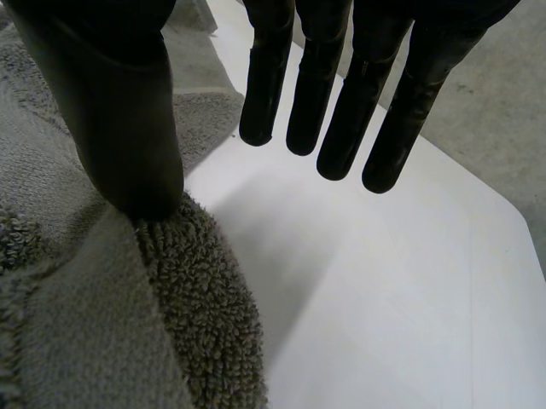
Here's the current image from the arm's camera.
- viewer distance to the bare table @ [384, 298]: 27 centimeters
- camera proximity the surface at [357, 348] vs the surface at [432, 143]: the surface at [357, 348]
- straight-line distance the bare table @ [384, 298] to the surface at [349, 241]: 6 centimeters
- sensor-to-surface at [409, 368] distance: 23 centimeters
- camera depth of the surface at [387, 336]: 24 centimeters
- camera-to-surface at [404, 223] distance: 36 centimeters
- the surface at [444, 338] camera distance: 27 centimeters
